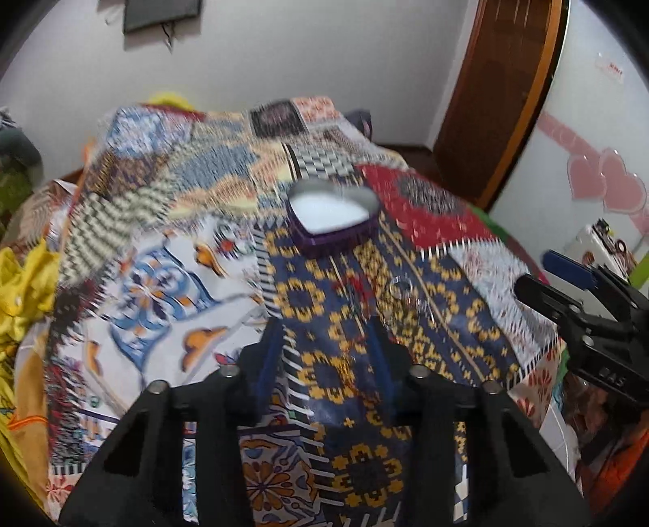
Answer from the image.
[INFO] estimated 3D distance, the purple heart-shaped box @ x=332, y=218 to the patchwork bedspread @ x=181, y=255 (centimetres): 15
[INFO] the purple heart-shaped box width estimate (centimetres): 9
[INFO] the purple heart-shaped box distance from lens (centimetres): 25
